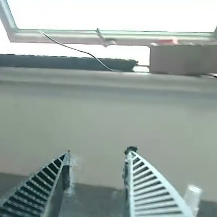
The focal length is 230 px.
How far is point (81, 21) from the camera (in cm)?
90.5
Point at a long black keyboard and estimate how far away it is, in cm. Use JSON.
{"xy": [27, 59], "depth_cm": 47.4}
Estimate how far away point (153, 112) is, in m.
0.48
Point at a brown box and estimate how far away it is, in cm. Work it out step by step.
Pixel: (194, 58)
Edge pixels: (195, 45), (195, 75)
Size in pixels = 75 − 45 = 30 px
Actual size ≈ 5.4 cm
Depth = focal length × actual size ÷ size in pixels = 230 × 5.4 ÷ 30 = 41.4 cm
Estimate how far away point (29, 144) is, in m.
0.56
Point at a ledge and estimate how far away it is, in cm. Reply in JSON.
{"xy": [17, 70], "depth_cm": 48.7}
